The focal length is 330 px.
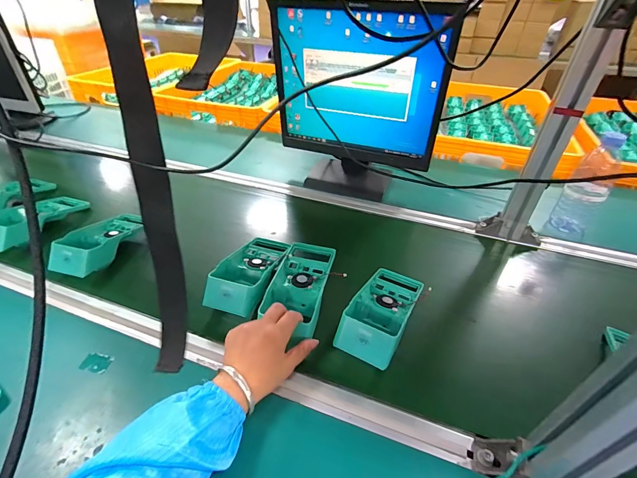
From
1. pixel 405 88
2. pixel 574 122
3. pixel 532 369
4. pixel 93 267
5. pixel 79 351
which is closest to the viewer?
pixel 79 351

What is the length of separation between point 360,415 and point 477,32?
8.493 ft

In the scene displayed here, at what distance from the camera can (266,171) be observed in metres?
1.063

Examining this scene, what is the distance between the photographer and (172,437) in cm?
30.9

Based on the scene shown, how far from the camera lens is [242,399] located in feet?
1.208

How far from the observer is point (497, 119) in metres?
1.254

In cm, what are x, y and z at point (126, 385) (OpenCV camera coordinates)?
(-25.5, 19.4, 43.6)

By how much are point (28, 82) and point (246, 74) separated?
0.899 m

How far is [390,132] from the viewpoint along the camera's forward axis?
0.730 metres

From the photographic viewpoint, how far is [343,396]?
1.355 feet

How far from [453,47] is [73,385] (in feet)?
2.571

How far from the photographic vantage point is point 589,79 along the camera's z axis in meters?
0.477

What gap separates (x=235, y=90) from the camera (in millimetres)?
1541

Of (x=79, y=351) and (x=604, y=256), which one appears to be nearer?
(x=79, y=351)

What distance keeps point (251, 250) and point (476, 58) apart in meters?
2.352

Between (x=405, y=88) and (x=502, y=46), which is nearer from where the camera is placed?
(x=405, y=88)

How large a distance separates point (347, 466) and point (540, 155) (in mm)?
553

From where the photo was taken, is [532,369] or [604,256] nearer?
[604,256]

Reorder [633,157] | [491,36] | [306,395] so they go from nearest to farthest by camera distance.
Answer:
[306,395] < [633,157] < [491,36]

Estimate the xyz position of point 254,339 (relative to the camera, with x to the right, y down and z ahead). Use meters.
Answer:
(-0.078, 0.122, 0.398)

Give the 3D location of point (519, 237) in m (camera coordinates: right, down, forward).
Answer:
(0.396, -0.004, 0.649)

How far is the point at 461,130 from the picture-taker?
1.206 metres

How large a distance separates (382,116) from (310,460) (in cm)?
63.5
